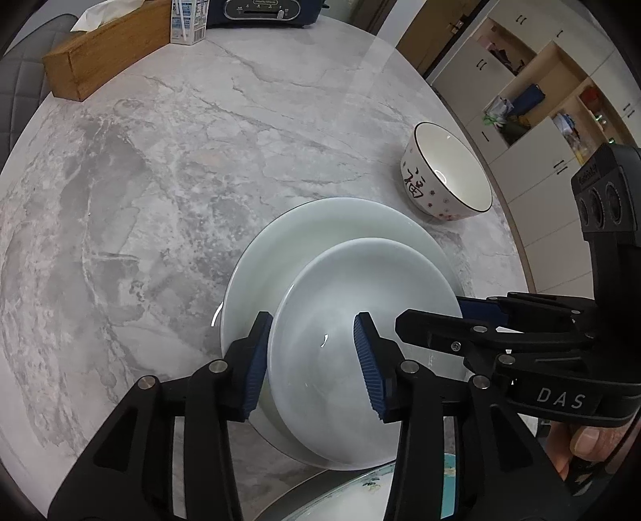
Q1. Find the smaller white plate. Give the pixel, then the depth in inches.
A1. 369,289, 5.6 inches

Q2. How far is the larger white plate near 320,224 from me, looking through this camera? Reply in plain English.
A2. The distance from the camera to the larger white plate near 320,224 is 5.5 inches.

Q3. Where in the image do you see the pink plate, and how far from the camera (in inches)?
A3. I don't see any pink plate in this image.

